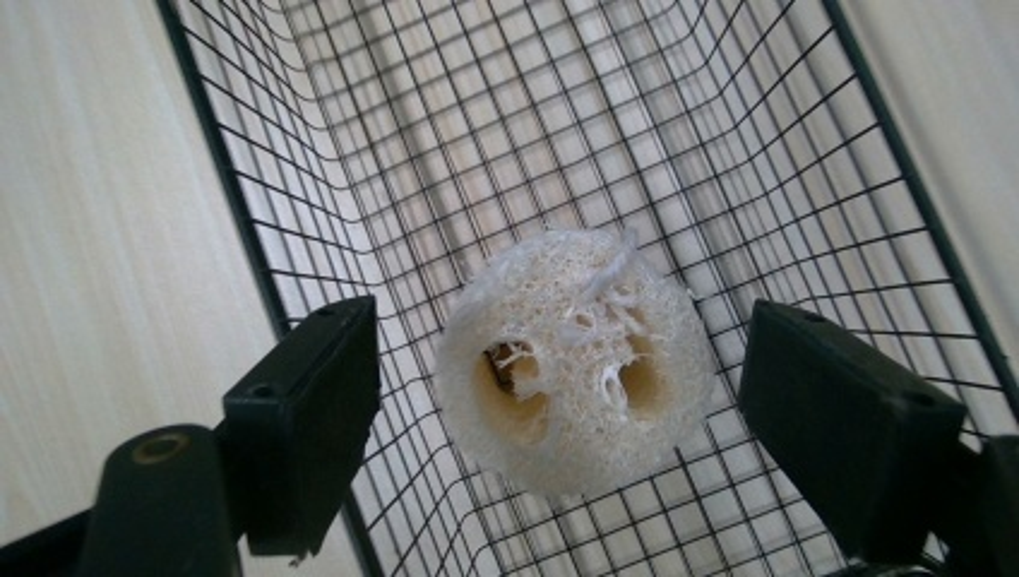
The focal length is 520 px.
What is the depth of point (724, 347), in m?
0.189
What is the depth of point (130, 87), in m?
0.215
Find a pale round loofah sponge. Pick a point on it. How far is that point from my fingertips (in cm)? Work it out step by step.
Where the fingertips would meet: pixel (550, 318), depth ≈ 11.2 cm
Pale round loofah sponge: pixel (575, 366), depth ≈ 11.5 cm
Forward = object depth - fingertip depth = 11.5 - 11.2 = 0.3 cm
Right of the fingertips ≈ 0.6 cm
Down from the fingertips ≈ 1.1 cm
Total distance = sqrt(forward^2 + right^2 + down^2) = sqrt(0.3^2 + 0.6^2 + 1.1^2) = 1.3 cm
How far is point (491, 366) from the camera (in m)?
0.118
